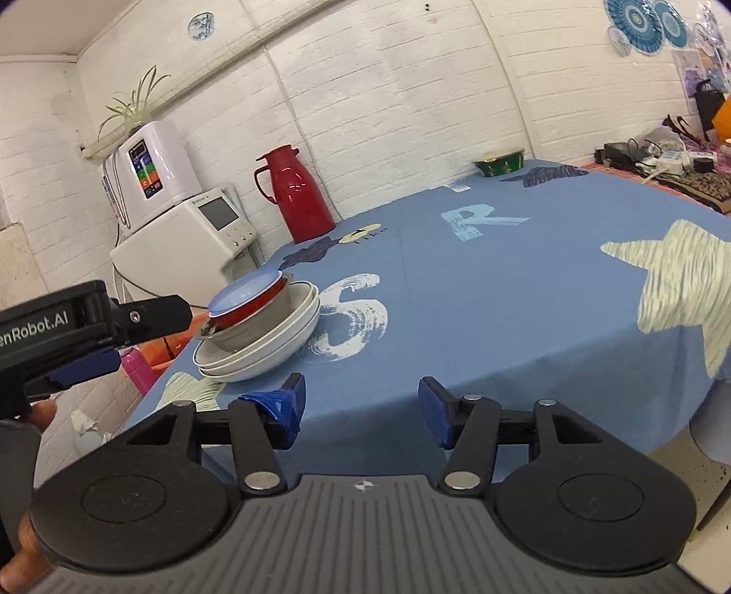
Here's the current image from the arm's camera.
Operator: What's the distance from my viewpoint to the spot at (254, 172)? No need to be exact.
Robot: The spot at (254, 172) sits about 93 cm away.
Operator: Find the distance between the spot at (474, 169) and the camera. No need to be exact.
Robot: Roughly 98 cm.
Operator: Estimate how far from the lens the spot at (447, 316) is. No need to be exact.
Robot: Approximately 33 cm.
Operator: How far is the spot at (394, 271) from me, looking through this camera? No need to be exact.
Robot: Its depth is about 50 cm.
